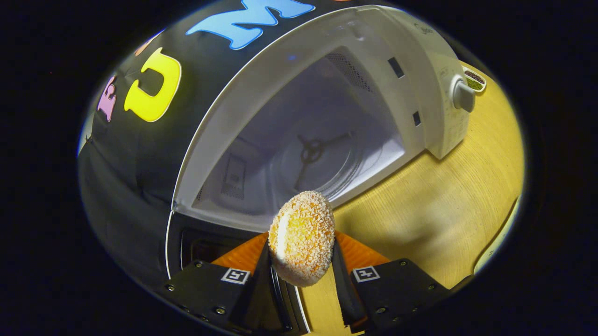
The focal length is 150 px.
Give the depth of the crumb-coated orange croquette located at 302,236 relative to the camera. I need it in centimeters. 10 centimetres
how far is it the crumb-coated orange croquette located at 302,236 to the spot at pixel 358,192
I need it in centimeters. 17 centimetres
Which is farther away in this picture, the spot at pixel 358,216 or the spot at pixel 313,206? the spot at pixel 358,216
